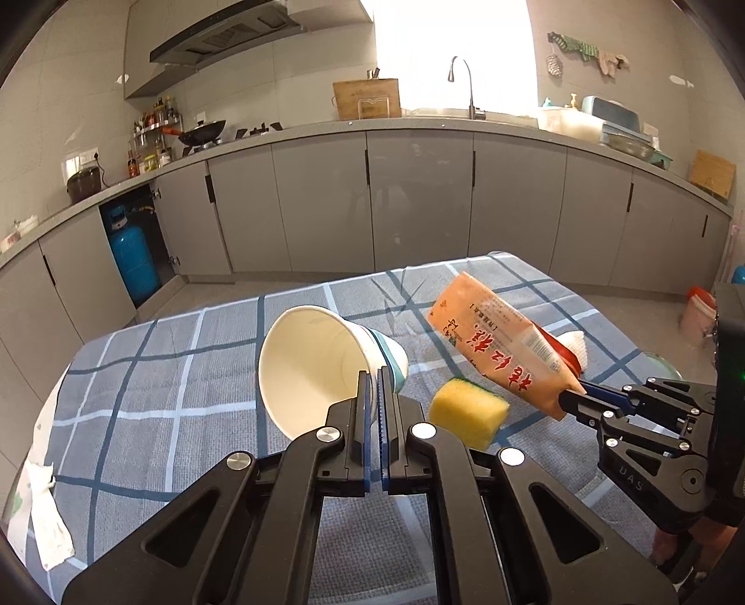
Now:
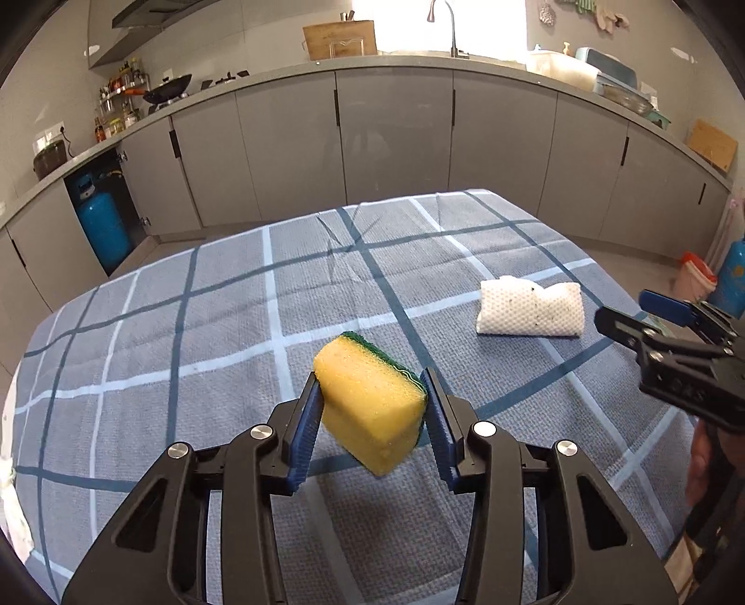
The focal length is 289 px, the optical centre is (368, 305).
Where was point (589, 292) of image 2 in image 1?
[592, 338]
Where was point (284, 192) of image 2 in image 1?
[315, 245]
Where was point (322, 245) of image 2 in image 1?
[380, 304]
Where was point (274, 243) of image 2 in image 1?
[338, 299]
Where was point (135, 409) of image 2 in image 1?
[220, 433]
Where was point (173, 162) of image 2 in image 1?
[208, 206]
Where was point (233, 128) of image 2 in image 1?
[268, 179]
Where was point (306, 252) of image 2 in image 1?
[367, 309]
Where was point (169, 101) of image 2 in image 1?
[204, 145]
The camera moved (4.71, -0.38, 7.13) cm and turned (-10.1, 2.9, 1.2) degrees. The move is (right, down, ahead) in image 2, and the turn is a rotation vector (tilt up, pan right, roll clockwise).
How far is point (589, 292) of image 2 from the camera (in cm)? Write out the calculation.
Match in image 1: (592, 338)
Lens distortion: too large to triangulate
Depth ≈ 25.0 cm
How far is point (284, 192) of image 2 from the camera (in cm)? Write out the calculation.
Match in image 1: (315, 245)
Lens distortion: too large to triangulate
Depth ≈ 116.5 cm
